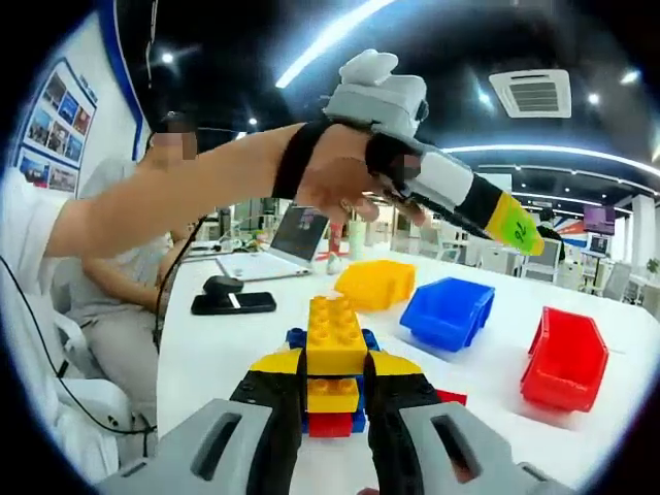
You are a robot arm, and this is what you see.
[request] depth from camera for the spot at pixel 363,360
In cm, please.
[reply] 10.2 centimetres
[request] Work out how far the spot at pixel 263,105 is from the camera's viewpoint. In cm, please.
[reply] 279.2 centimetres
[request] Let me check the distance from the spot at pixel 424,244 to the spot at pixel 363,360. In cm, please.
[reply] 299.7 centimetres
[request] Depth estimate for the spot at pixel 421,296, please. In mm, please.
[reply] 335 millimetres
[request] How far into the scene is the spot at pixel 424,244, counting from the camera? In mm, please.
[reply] 2835 millimetres
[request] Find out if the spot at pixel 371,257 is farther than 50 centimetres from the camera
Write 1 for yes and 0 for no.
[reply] 1
